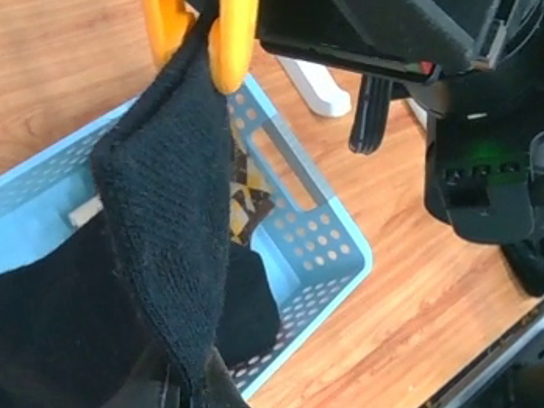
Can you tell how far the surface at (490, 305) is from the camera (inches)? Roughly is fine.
30 in
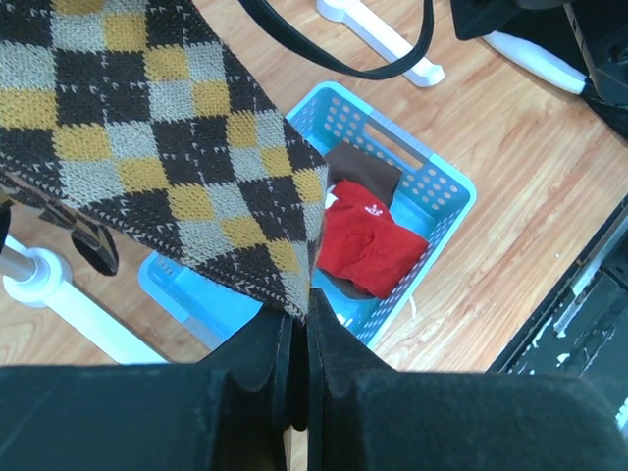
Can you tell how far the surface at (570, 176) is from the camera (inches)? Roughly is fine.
23 in
